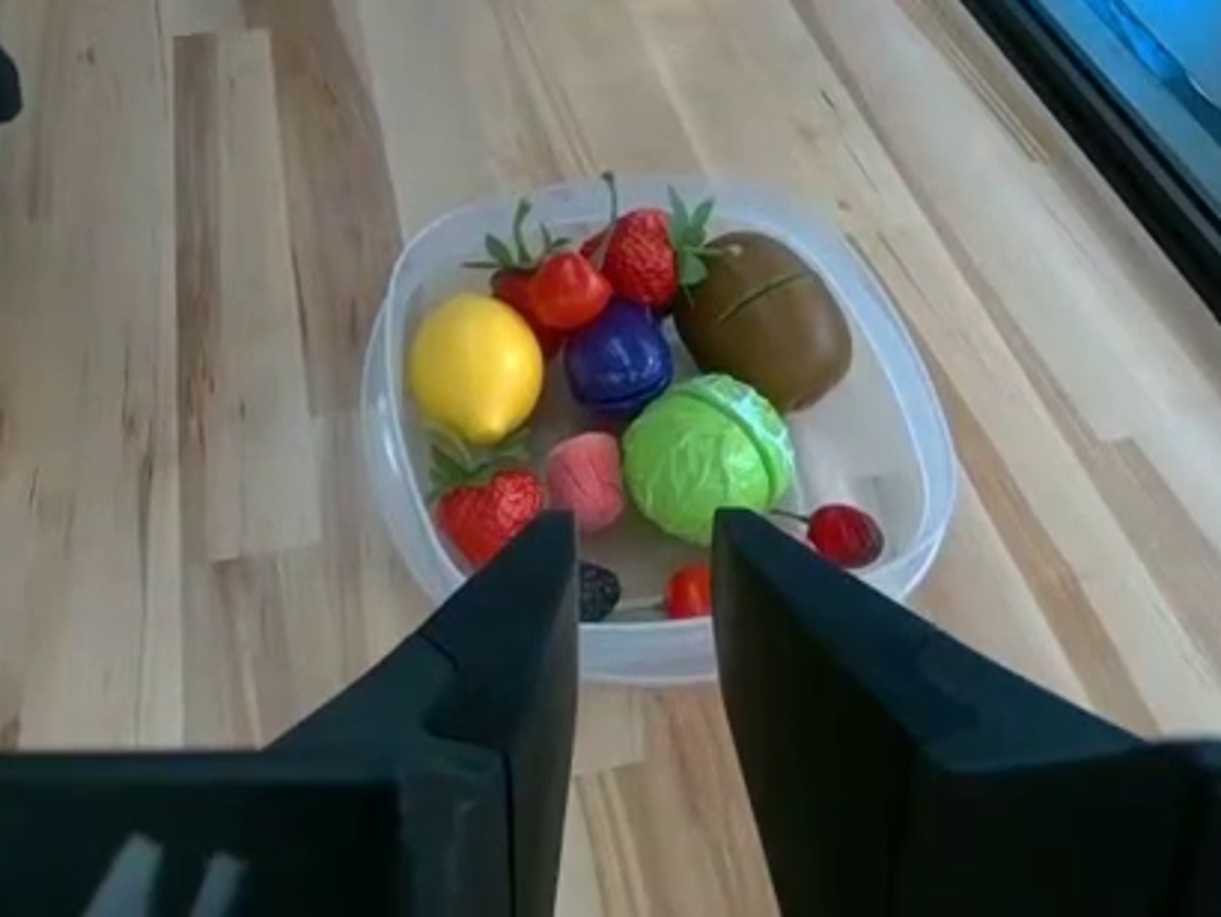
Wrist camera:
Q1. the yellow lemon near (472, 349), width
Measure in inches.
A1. About 1.7 inches across.

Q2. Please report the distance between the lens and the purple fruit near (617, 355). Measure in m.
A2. Roughly 0.313 meters.

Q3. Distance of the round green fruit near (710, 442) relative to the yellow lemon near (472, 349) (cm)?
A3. That's roughly 7.9 centimeters.

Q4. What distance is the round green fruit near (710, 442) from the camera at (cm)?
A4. 28.9 centimeters or so.

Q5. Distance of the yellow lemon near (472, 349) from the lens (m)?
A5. The camera is 0.305 meters from the yellow lemon near (472, 349).

